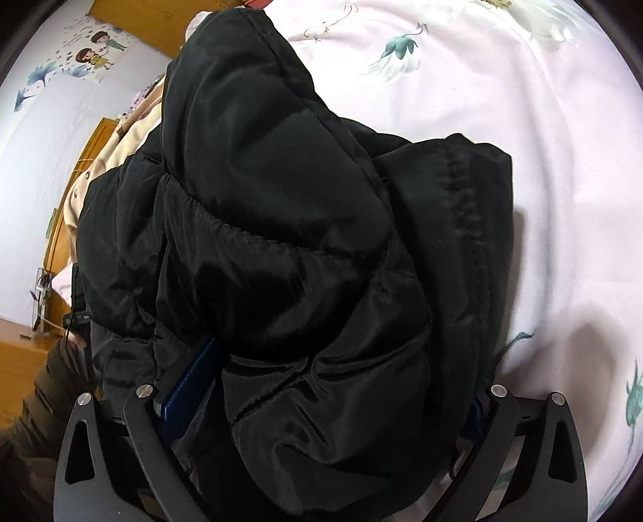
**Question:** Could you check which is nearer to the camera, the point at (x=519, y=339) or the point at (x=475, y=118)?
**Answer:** point at (x=519, y=339)

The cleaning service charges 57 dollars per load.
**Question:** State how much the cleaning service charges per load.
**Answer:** 57 dollars

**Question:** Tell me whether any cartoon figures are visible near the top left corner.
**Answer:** Yes, cartoon figures are visible on a white surface near the top left.

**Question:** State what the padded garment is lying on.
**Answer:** It is lying on a pale bedcover with a green floral pattern.

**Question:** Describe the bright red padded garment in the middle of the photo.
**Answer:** The padded garment in the middle is black, not red.

